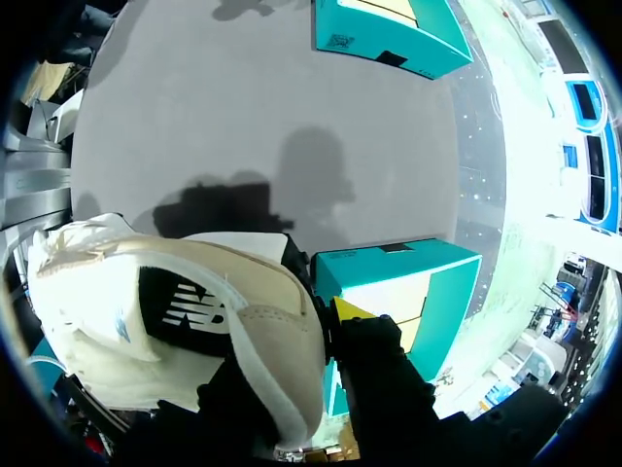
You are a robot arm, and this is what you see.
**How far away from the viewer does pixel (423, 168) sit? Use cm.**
About 39.1 cm.

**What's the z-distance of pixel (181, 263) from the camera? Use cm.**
About 7.4 cm.

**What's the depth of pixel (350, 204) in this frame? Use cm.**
About 37.1 cm.

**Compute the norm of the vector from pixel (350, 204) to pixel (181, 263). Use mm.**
About 325 mm.

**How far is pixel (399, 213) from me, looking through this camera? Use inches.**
About 15.6 in.

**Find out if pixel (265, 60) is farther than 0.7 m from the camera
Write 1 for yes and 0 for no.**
0

